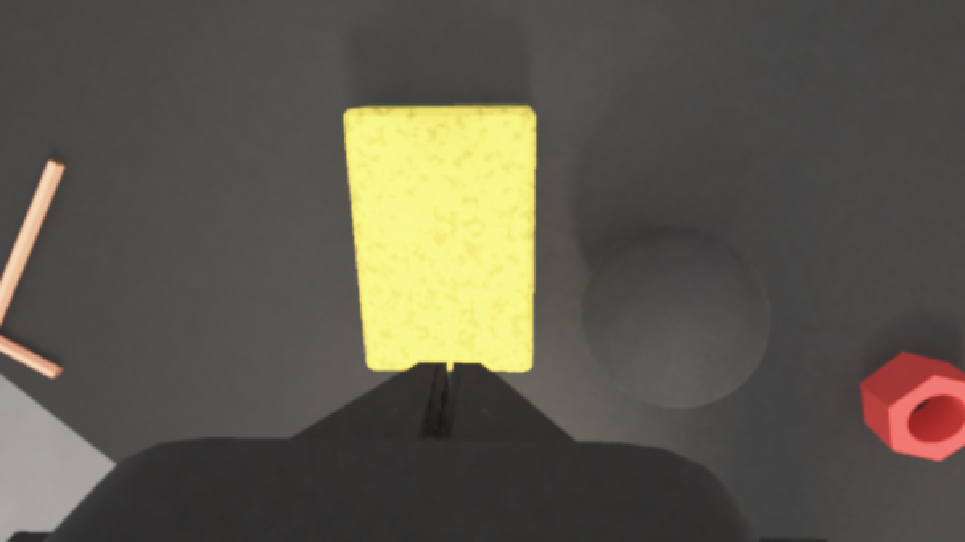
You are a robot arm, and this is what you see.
The sponge: does the gripper go up or down in its camera picture to point straight at it?
=> Up.
Given the wrist camera frame, should the end effector be moved up or down to point directly at the nut?
=> Down.
Estimate the gripper-frame move that brings the fingertips to pixel (164, 8). Measure in m.
=> 0.095 meters to the left, then 0.088 meters up, then 0.077 meters forward.
How long is a straight line from the fingertips to the hex key (m)?
=> 0.183 meters.
Teleop check — nudging the hand 0.03 meters forward, would it still be short of the nut? True or false?
=> True.
I need to line up with the nut. How far sideways (m)?
=> 0.178 meters to the right.
I need to line up with the sponge. How far sideways (m)?
=> 0.005 meters to the left.
The gripper should point straight at pixel (492, 42). How far must it move in each in-plane direction (m)?
=> 0.010 meters to the right, then 0.078 meters up.
